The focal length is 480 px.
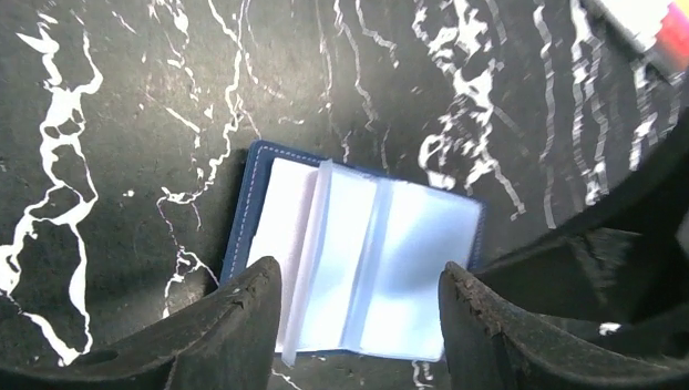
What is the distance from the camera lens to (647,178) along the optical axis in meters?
0.177

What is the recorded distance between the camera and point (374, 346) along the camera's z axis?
25.8 centimetres

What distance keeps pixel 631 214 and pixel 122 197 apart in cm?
21.5

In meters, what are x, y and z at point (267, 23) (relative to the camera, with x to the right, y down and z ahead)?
(-0.038, -0.084, 0.241)

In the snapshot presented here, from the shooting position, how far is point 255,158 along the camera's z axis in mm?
235

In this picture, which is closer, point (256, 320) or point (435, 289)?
point (256, 320)

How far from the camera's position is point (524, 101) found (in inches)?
12.21

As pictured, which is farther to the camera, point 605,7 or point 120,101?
point 605,7

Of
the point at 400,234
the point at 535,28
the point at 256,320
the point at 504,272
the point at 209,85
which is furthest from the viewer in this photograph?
the point at 535,28

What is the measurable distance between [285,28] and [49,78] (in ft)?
0.352

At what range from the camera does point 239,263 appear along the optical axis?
0.236 meters

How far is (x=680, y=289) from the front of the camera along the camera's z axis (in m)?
0.176

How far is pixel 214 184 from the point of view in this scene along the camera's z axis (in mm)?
235

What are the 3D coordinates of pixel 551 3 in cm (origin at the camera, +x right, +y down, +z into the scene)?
(13.7, -12.7, 31.4)

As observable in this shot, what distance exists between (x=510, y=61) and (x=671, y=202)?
0.517 feet

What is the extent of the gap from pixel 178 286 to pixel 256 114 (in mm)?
91

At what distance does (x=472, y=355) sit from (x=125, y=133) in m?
0.183

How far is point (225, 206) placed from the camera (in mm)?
238

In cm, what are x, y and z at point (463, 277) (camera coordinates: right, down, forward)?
(3.0, 2.1, 12.0)

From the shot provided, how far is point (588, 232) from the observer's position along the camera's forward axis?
0.612 feet

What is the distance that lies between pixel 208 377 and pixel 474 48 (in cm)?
26.3

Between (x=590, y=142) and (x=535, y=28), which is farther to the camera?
(x=590, y=142)

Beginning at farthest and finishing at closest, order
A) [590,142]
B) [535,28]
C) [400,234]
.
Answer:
[590,142] > [535,28] > [400,234]
